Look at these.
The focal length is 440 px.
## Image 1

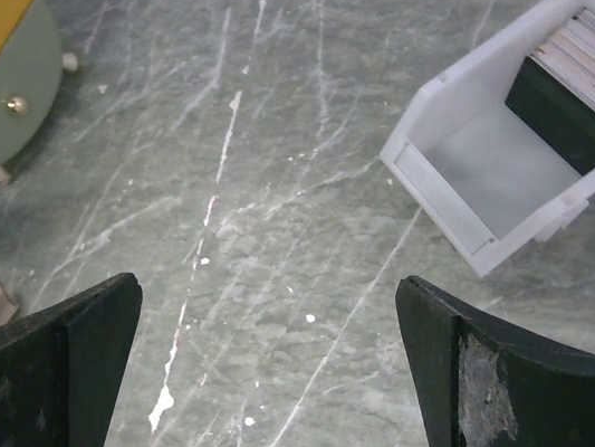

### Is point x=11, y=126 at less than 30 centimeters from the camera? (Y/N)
N

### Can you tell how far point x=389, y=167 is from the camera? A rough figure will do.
Roughly 35 centimeters.

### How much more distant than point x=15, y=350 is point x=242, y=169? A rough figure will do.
33 centimeters more distance.

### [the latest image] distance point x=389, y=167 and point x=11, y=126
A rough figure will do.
roughly 40 centimeters

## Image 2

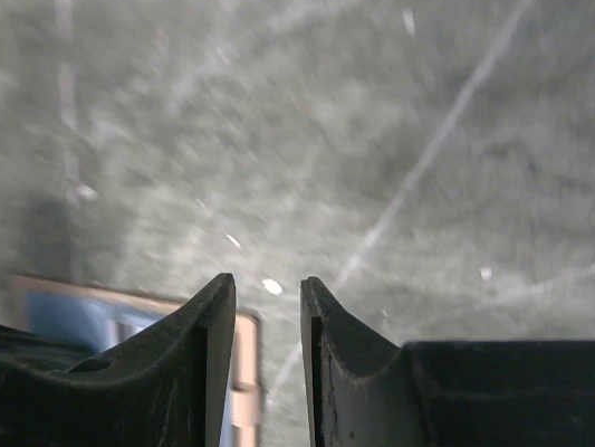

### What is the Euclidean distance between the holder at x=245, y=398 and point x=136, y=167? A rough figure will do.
Around 14 centimeters, point to point.

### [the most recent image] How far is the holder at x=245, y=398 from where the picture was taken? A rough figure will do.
Approximately 24 centimeters.

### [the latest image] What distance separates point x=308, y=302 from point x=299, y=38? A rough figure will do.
The distance is about 12 centimeters.

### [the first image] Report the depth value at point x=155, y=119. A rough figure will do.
I'd estimate 47 centimeters.

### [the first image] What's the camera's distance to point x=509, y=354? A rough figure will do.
That's 8 centimeters.

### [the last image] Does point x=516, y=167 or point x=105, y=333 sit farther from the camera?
Point x=105, y=333 is further away.

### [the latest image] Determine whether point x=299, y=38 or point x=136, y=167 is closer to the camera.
Going with point x=299, y=38.

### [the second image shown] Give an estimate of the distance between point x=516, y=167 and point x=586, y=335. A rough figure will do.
Just about 8 centimeters.

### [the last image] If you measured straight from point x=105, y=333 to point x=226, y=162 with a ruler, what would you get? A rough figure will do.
It's about 13 centimeters.

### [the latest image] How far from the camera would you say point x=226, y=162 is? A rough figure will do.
Around 21 centimeters.

